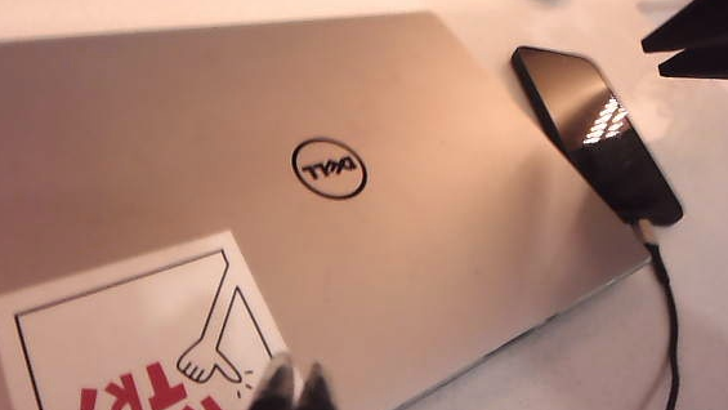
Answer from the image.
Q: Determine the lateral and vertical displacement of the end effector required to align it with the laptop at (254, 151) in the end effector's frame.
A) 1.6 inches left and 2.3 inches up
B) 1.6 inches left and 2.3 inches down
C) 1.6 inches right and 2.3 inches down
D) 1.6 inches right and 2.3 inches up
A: B) 1.6 inches left and 2.3 inches down
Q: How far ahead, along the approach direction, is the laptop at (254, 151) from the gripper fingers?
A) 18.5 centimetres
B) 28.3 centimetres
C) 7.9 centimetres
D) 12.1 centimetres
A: A) 18.5 centimetres
